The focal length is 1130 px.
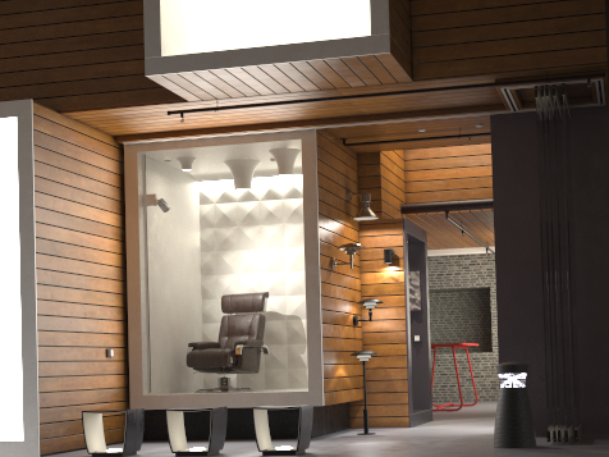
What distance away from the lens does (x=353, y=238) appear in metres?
12.4

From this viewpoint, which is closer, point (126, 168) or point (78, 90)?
point (78, 90)

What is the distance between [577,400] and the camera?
9.51 metres

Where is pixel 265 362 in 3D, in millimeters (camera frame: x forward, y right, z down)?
(12769, -441, 1519)

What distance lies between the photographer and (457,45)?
9524 millimetres

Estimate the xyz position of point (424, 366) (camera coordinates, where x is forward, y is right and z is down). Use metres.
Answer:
(13.59, 1.45, 1.67)

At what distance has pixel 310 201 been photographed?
36.3 feet

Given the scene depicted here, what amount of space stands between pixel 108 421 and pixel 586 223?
4.93 meters

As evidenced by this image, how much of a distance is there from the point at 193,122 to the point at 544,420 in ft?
14.3

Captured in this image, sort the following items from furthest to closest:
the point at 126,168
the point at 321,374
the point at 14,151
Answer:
the point at 126,168
the point at 321,374
the point at 14,151

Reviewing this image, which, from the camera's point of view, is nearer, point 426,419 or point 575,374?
point 575,374

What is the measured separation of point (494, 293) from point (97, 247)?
10.5 metres

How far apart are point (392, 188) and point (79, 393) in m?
4.61

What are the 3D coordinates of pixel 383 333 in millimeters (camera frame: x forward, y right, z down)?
(12471, 871, 1160)

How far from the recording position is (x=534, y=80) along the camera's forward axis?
9.39 metres

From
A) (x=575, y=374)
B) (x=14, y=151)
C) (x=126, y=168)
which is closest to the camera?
(x=575, y=374)

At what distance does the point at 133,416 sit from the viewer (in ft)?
31.2

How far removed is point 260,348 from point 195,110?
3.13m

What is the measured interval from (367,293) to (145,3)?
14.9ft

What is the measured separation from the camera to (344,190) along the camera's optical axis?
39.8 ft

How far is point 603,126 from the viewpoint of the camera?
10.5 metres

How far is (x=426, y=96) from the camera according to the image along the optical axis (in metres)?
10.1
